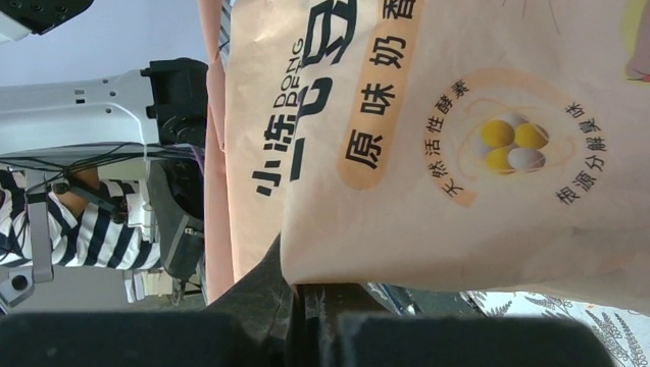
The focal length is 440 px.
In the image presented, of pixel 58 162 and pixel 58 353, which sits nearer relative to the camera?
pixel 58 353

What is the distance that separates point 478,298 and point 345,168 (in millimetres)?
222

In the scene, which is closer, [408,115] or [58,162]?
[408,115]

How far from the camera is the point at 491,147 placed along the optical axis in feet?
0.333

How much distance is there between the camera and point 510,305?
0.876 ft

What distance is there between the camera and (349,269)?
0.094 m

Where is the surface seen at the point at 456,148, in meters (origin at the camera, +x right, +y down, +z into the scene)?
(0.030, -0.008, 0.101)

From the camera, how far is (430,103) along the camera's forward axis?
104mm

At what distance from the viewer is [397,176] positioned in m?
0.100

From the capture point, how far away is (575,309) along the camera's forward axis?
233 mm

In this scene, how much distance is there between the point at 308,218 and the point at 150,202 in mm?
873

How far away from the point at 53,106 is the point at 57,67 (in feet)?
1.114

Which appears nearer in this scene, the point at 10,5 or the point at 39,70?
the point at 10,5

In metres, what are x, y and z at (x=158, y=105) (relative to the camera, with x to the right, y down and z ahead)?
(-0.163, -0.077, 0.423)

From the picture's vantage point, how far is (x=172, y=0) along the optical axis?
2.244ft

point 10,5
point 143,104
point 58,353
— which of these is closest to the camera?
point 58,353

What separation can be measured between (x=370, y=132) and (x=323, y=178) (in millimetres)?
15

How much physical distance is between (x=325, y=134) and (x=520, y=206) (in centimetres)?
4.6

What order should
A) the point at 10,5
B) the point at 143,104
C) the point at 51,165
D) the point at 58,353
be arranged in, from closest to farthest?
1. the point at 58,353
2. the point at 10,5
3. the point at 143,104
4. the point at 51,165

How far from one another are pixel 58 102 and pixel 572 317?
43.4cm

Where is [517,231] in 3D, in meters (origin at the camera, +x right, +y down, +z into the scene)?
(0.041, 0.010, 0.096)

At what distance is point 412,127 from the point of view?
0.337 ft

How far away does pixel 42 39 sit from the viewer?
2.071ft
